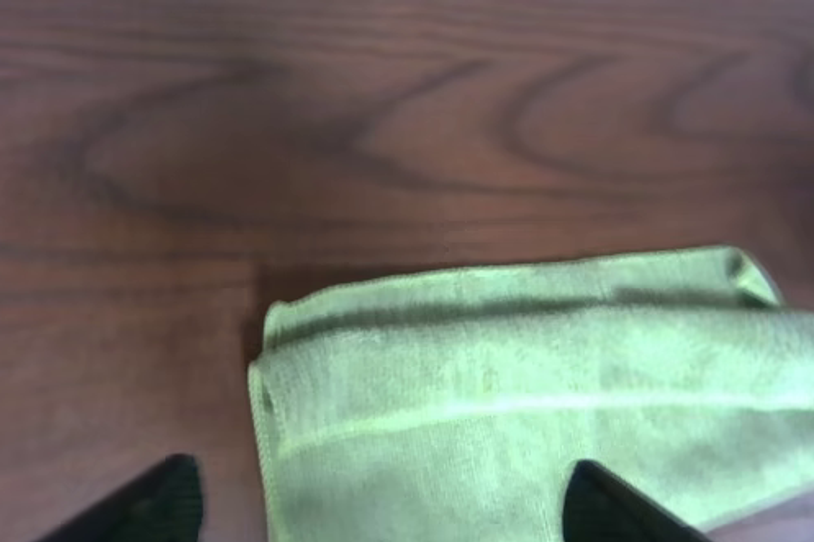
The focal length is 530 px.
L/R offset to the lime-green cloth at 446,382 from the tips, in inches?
1.1 to the right
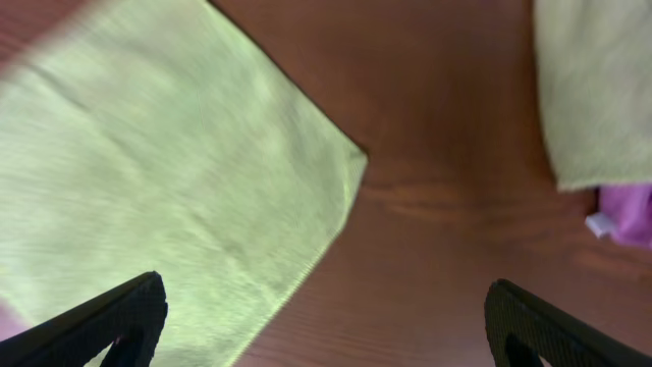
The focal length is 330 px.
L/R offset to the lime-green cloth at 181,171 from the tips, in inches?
5.1 to the left
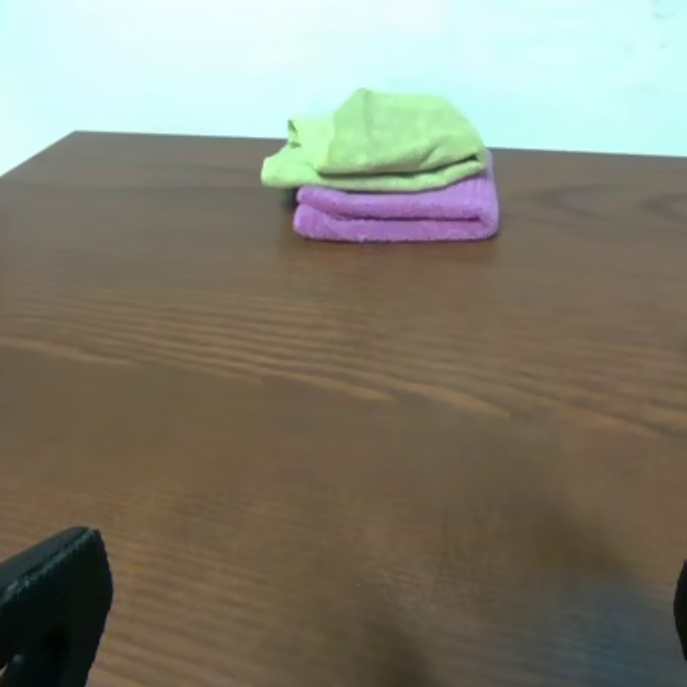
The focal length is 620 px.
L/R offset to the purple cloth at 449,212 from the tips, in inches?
1.8 to the right
